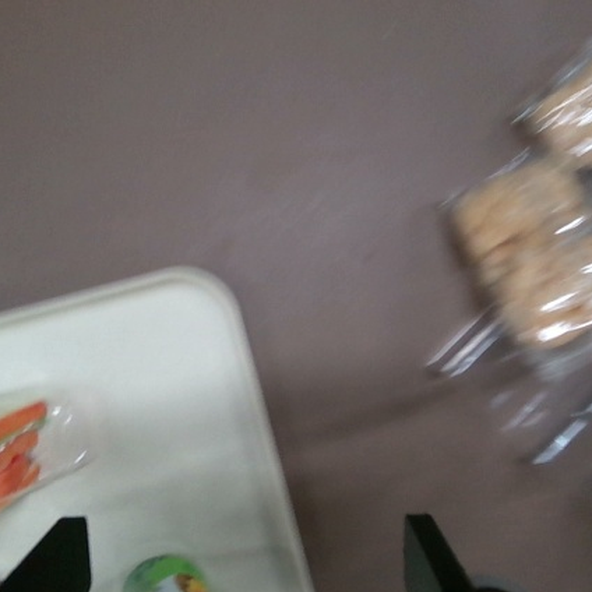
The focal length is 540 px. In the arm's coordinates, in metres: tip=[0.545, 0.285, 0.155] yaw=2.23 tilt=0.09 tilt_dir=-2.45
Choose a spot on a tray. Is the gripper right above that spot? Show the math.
Tray: at (150, 352)
Where the gripper would land: (272, 415)
Offset right in the image ≈ -0.071 m
Offset up in the image ≈ 0.039 m
Image right, in the arm's axes = (cos(yaw), sin(yaw)) = (cos(2.23), sin(2.23)) = (-0.612, 0.790)
Image up, in the arm's axes = (-sin(yaw), cos(yaw)) = (-0.790, -0.612)
Move = offset right × image right + offset up × image up = -0.071 × (-0.612, 0.790) + 0.039 × (-0.790, -0.612) = (0.013, -0.080) m
New position = tip + move = (0.545, 0.285) + (0.013, -0.080) = (0.558, 0.205) m
Length of the move = √(0.013² + (-0.080)²) = 0.081 m
Lined up (within 0.02 m)? 0.081 ≥ 0.02, so no
